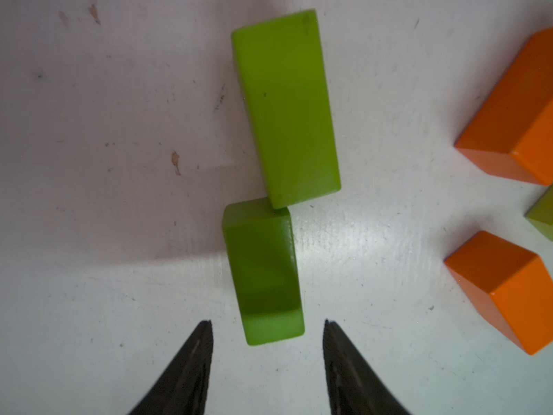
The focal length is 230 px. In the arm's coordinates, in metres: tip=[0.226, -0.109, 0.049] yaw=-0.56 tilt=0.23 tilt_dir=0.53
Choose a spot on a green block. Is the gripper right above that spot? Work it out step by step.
Green block: at (277, 46)
Where the gripper would land: (262, 311)
Error right in the picture ≈ 0.005 m
Error up in the picture ≈ 0.101 m
Picture right, in the arm's axes = (cos(yaw), sin(yaw)) = (cos(-0.56), sin(-0.56)) = (0.847, -0.531)
Picture up, in the arm's axes = (-sin(yaw), cos(yaw)) = (0.531, 0.847)
Move = error right × picture right + error up × picture up = 0.005 × (0.847, -0.531) + 0.101 × (0.531, 0.847) = (0.058, 0.083) m
New position = tip + move = (0.226, -0.109) + (0.058, 0.083) = (0.284, -0.026) m
Distance to move = √(0.058² + 0.083²) = 0.101 m
Lined up (within 0.02 m)? 0.101 ≥ 0.02, so no
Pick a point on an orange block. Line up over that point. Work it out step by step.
Orange block: at (500, 274)
Where the gripper would land: (262, 311)
Error right in the picture ≈ 0.123 m
Error up in the picture ≈ 0.009 m
Picture right, in the arm's axes = (cos(yaw), sin(yaw)) = (cos(-0.56), sin(-0.56)) = (0.847, -0.531)
Picture up, in the arm's axes = (-sin(yaw), cos(yaw)) = (0.531, 0.847)
Move = error right × picture right + error up × picture up = 0.123 × (0.847, -0.531) + 0.009 × (0.531, 0.847) = (0.109, -0.058) m
New position = tip + move = (0.226, -0.109) + (0.109, -0.058) = (0.335, -0.167) m
Distance to move = √(0.109² + (-0.058)²) = 0.123 m
Lined up before the move (within 0.02 m)? 0.123 ≥ 0.02, so no
